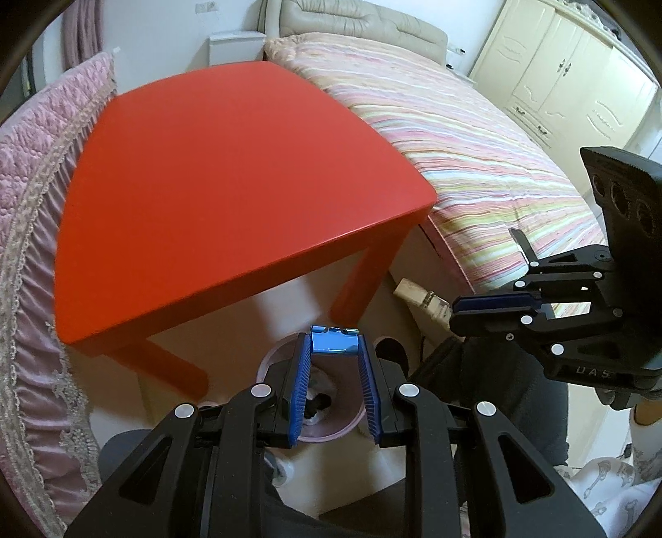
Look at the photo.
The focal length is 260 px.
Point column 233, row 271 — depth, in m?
I'd estimate 0.213 m.

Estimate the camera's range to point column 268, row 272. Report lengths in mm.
Maybe 233 mm.

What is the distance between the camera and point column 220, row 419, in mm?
Somewhere near 68 mm.

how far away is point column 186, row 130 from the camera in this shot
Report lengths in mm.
It's about 306 mm away.

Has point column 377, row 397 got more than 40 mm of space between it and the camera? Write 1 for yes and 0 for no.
1

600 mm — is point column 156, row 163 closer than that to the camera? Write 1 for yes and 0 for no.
1

